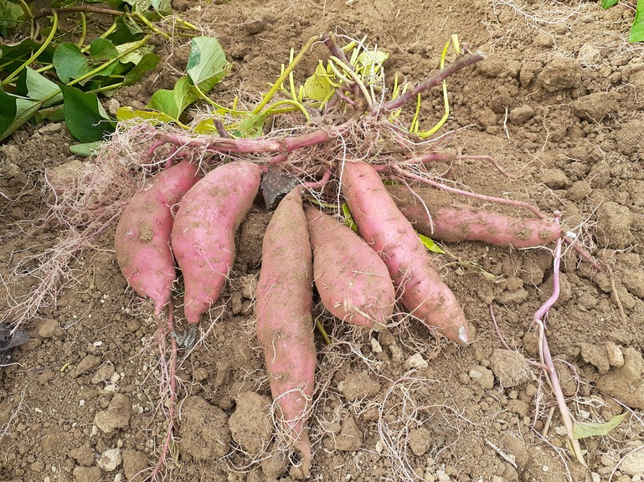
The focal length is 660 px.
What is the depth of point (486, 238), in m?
0.64
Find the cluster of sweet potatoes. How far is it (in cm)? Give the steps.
Pixel: (303, 264)
Opposite edges: (115, 250), (554, 237)
Size in pixels = sqrt((554 - 115)**2 + (250 - 237)**2) = 439 px
Actual size ~ 39.8 cm
Depth = focal length * actual size / size in pixels = 660 * 39.8 / 439 = 59.8 cm
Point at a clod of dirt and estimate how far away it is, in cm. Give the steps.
Pixel: (251, 422)
Opposite edges: (251, 392), (251, 453)
Size in pixels = 453 - 392 = 61 px
Actual size ~ 5.1 cm
Depth = focal length * actual size / size in pixels = 660 * 5.1 / 61 = 55.2 cm
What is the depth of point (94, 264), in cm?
64.2
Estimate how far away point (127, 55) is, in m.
0.83
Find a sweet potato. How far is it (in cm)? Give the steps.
Pixel: (288, 318)
Opposite edges: (283, 200), (306, 474)
Size in pixels = sqrt((306 - 283)**2 + (474 - 200)**2) = 275 px
Actual size ~ 23.4 cm
Depth = focal length * actual size / size in pixels = 660 * 23.4 / 275 = 56.2 cm
